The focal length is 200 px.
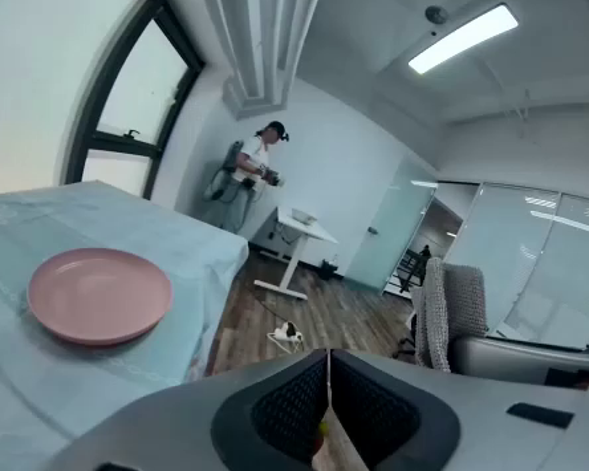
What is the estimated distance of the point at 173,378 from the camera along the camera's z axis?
0.721 ft

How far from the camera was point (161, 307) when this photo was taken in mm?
309

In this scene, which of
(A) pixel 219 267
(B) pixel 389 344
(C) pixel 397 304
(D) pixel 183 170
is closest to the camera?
(A) pixel 219 267

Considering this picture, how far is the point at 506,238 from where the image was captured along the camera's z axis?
58.67 inches

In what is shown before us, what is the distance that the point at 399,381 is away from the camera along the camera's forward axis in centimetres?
5.9

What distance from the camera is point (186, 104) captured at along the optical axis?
1.549 m

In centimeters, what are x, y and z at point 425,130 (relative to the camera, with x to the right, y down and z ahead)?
(204.3, -175.4, 264.0)

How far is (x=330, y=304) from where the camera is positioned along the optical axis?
224.1cm

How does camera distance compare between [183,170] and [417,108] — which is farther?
[417,108]

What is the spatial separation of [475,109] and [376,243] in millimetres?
2563

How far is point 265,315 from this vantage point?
162.8cm

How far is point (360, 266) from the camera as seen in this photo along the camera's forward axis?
303.2cm

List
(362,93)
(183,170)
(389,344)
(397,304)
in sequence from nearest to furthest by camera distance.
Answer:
(183,170)
(389,344)
(362,93)
(397,304)

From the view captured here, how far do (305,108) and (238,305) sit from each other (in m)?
2.507

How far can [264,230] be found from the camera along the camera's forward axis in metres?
2.798

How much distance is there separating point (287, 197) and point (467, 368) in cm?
271.2

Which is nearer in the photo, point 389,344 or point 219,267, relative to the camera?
point 219,267

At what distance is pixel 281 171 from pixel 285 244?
1.005 meters

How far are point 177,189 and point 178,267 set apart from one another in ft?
4.946

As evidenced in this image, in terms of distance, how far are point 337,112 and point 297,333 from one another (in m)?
2.740

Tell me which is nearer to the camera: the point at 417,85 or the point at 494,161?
the point at 494,161

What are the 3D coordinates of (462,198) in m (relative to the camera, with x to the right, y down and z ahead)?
(2.550, -0.624, 2.434)

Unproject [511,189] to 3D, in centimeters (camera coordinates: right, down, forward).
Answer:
(247.0, -60.3, 150.9)
